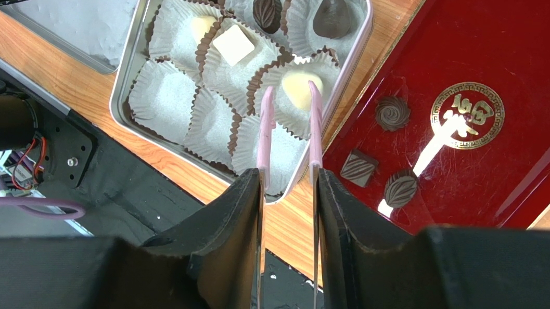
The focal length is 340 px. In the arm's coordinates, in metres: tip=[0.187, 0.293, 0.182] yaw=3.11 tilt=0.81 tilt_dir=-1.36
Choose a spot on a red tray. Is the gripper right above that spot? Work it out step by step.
Red tray: pixel (505, 47)
Where the gripper would land: (332, 140)
Gap right in the image ≈ 0.135 m
Gap up in the image ≈ 0.075 m
Image right, in the arm's axes = (cos(yaw), sin(yaw)) = (cos(3.11), sin(3.11)) = (-1.000, 0.032)
Image up, in the arm's axes = (-sin(yaw), cos(yaw)) = (-0.032, -1.000)
Move = gap right × image right + gap up × image up = 0.135 × (-1.000, 0.032) + 0.075 × (-0.032, -1.000) = (-0.137, -0.071) m
Target = tip + move = (0.187, 0.293) + (-0.137, -0.071) = (0.050, 0.222) m
Length of the move = √((-0.137)² + (-0.071)²) = 0.154 m
Lined up (within 0.02 m)? 0.154 ≥ 0.02, so no
